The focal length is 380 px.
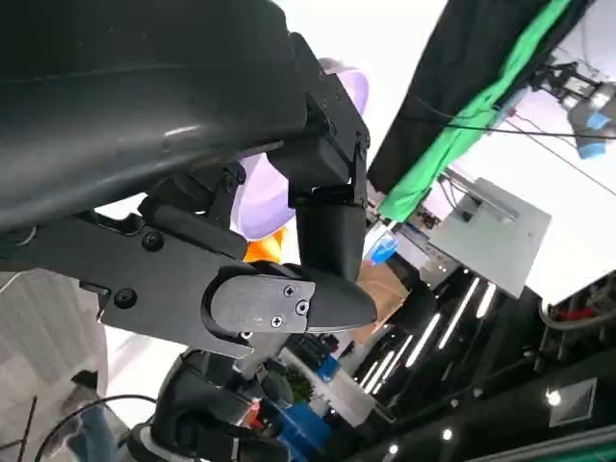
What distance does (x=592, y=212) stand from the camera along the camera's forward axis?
2.01 metres

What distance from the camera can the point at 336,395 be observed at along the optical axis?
21.016 feet

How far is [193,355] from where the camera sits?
33.0 centimetres

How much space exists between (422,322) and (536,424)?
2.22 m

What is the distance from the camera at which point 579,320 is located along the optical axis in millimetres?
4008

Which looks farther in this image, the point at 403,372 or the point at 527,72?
the point at 403,372

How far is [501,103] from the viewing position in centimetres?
108.7

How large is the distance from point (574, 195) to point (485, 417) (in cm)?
298.3

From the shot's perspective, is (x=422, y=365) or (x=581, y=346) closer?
(x=581, y=346)

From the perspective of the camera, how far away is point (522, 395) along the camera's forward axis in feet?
12.47

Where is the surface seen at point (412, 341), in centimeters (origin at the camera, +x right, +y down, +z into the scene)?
(165.2, 182.0, 630.9)

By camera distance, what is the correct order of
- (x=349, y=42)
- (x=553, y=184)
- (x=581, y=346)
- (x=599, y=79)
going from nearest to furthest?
(x=349, y=42) → (x=599, y=79) → (x=553, y=184) → (x=581, y=346)

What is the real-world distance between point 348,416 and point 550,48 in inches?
249.82

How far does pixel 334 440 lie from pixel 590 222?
562.0 cm

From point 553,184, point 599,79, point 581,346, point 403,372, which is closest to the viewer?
point 599,79

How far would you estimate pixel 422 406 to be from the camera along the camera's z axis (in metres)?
5.58

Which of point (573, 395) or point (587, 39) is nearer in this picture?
point (587, 39)

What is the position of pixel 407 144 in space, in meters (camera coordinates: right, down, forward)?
(0.227, -0.211, 0.911)

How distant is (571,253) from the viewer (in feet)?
7.15

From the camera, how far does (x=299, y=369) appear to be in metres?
6.69

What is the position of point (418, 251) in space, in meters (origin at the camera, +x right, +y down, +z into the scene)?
(1.981, 0.365, 7.171)

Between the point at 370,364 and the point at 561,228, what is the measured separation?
5054 millimetres

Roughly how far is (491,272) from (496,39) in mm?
843
